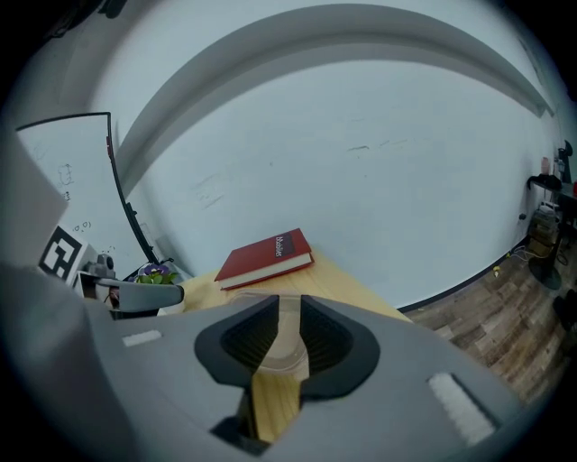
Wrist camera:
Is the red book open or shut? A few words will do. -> It's shut.
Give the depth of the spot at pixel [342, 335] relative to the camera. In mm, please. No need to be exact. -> roughly 62 mm
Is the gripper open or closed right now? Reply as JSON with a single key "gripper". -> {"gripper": "open"}
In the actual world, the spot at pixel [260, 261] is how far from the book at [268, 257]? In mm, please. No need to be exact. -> roughly 22 mm
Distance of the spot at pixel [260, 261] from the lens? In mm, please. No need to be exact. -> roughly 321 mm
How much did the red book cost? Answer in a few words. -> Can't tell from the photo.
